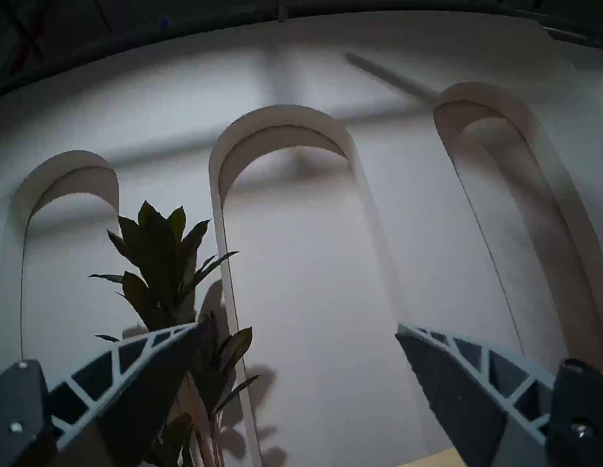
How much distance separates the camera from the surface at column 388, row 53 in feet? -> 6.1 ft
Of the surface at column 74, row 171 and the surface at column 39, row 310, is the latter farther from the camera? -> No
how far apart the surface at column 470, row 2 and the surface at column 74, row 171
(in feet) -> 10.7 ft
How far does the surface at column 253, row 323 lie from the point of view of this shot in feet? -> 4.8 ft
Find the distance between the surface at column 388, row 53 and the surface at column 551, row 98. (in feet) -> 4.0 ft
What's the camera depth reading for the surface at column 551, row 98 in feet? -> 5.8 ft
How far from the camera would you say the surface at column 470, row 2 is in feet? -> 6.8 ft
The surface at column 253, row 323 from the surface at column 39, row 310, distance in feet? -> 4.2 ft
